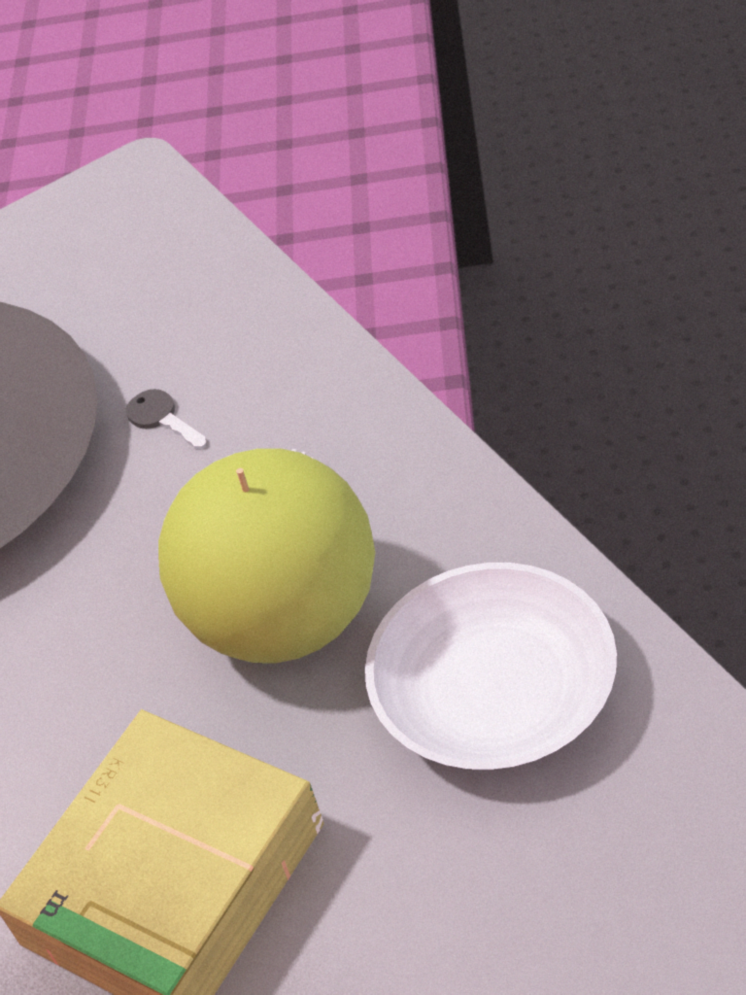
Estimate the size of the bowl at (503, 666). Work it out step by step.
Actual size ≈ 8.9 cm
Edge pixels: (365, 666), (615, 666)
Size in the image = 615 - 365 = 250 px
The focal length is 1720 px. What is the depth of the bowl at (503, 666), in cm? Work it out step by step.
Depth = focal length · actual size / size in the image = 1720 · 8.9 / 250 = 61.2 cm
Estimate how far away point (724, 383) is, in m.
1.987
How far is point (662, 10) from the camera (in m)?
2.486
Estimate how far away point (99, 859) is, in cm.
57.2
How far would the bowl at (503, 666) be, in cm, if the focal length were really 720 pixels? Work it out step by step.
Depth = focal length · actual size / size in the image = 720 · 8.9 / 250 = 25.6 cm
